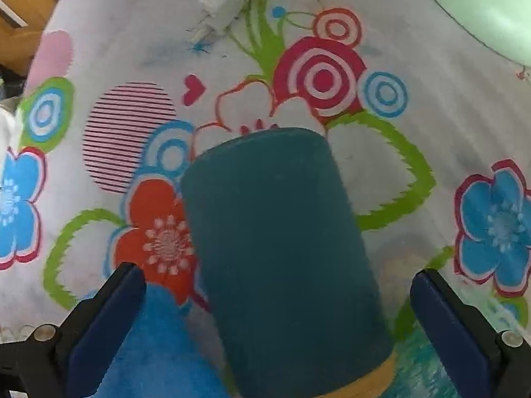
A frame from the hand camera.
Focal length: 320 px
How far should the jaws open to grab the dark cup?
2.5 inches.
How far is the dark cup from me, looking through this camera?
4.0 inches.
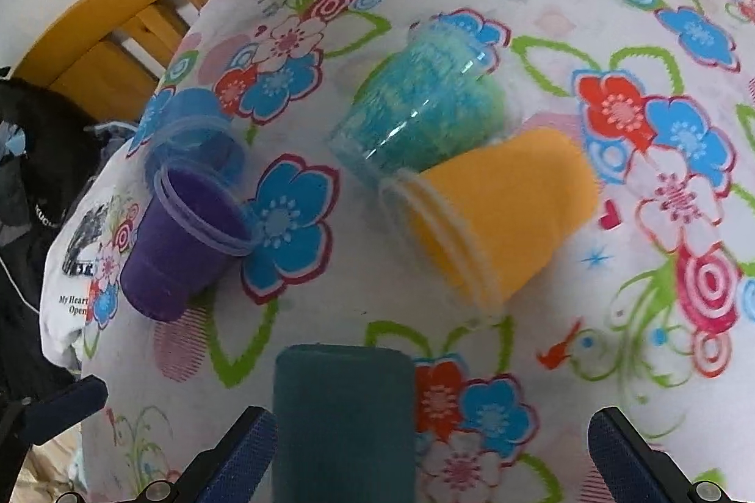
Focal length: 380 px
How far should the jaws open to grab the yellow cup at column 495, row 215?
2.2 inches.
How far is the flowered tablecloth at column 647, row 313 from me, looking through this camera?
7.0 inches.
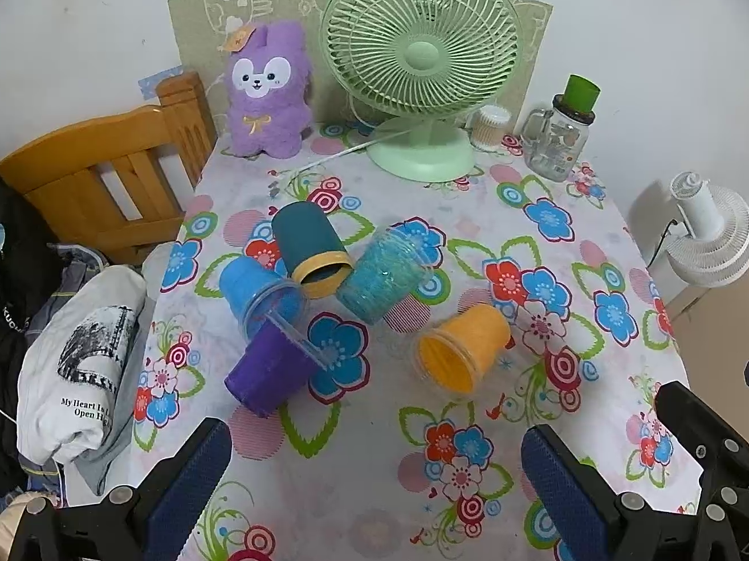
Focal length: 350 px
How far is the cotton swab tub from me, looking through this camera?
19.4 inches.
